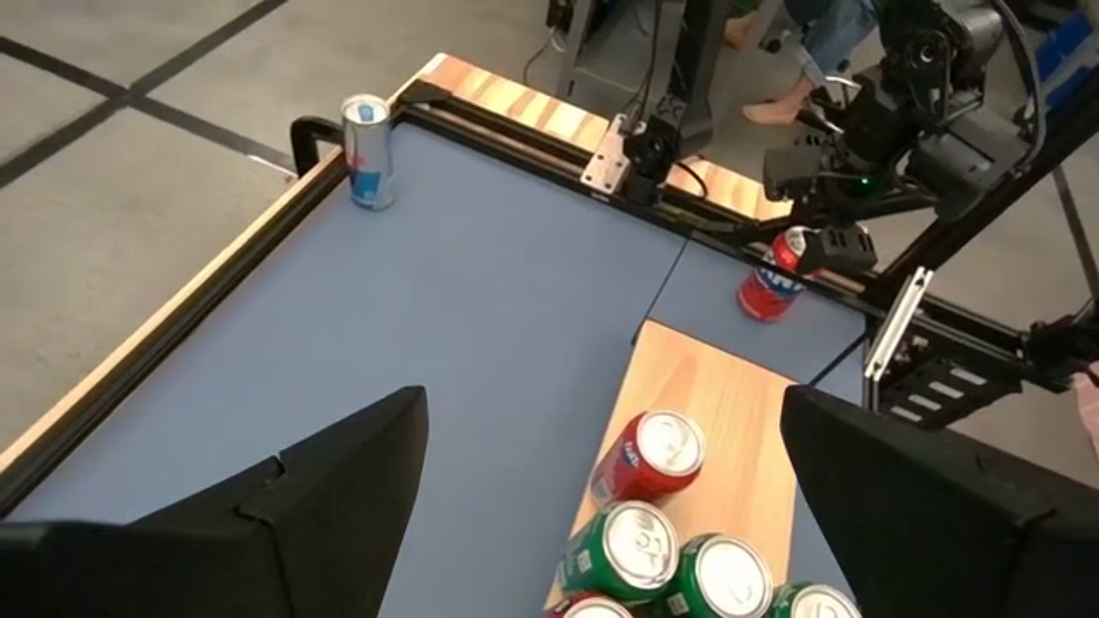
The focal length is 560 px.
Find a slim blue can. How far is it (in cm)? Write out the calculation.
Position in the image: (364, 109)
Endpoints: (365, 94), (370, 207)
Apparent span = √((370 − 365)² + (207 − 94)²) = 113 px
Physical span ≈ 13.8 cm
Depth = focal length × physical span ÷ apparent span = 560 × 13.8 ÷ 113 = 68.4 cm
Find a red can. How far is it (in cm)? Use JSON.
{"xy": [649, 464], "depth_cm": 40.8}
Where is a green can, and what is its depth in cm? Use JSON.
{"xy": [620, 558], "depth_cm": 35.8}
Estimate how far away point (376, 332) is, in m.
0.614
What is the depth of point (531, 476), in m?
0.555
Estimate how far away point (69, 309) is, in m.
1.423
